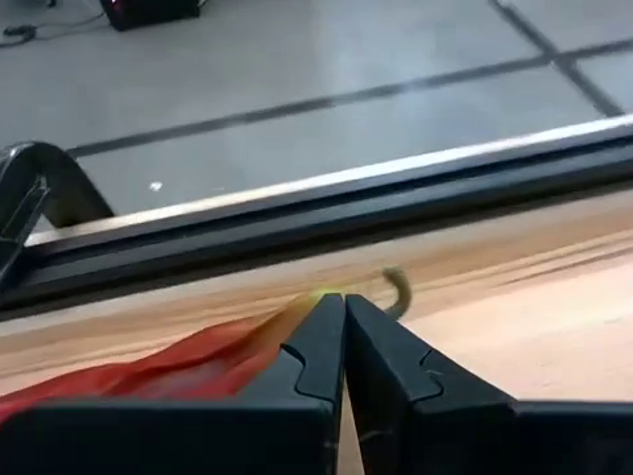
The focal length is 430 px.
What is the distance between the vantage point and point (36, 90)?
188.1 cm

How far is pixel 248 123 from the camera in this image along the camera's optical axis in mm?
1551

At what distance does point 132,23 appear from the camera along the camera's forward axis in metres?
2.103

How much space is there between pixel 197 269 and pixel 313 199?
0.178 feet

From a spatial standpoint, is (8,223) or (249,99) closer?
(8,223)

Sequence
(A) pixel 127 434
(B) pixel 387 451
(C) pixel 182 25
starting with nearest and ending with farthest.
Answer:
(A) pixel 127 434, (B) pixel 387 451, (C) pixel 182 25

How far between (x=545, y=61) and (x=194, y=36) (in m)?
1.556

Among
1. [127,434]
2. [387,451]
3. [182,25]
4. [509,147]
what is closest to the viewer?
[127,434]

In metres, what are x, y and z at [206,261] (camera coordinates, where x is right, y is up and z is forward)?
(-0.043, -0.009, 0.165)

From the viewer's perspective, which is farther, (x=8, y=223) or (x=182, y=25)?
(x=182, y=25)

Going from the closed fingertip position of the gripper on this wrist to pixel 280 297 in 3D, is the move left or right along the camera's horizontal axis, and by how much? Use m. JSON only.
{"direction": "left", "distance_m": 0.023}

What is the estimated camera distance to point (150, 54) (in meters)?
1.979

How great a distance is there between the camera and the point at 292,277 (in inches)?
6.53

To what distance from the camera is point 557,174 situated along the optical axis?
0.173m

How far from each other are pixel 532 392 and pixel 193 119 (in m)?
1.662

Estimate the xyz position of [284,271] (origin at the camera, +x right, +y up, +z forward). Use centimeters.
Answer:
(-1.3, -1.3, 16.8)

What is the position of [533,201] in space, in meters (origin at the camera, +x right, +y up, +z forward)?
(0.091, 0.015, 0.179)

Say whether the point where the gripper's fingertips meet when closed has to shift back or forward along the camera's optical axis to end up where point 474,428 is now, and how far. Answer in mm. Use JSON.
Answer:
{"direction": "back", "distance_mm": 68}

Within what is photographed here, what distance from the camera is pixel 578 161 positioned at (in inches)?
6.95

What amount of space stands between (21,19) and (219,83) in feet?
4.946

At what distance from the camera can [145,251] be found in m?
0.161

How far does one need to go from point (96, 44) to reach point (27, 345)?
94.26 inches

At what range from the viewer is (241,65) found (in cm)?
183.6

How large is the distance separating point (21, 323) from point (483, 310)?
0.175 metres

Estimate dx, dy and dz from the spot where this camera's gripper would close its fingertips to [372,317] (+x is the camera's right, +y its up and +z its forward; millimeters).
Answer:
(3, 3, -19)

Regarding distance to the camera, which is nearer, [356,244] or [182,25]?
[356,244]

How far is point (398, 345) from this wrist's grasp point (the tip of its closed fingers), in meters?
0.033
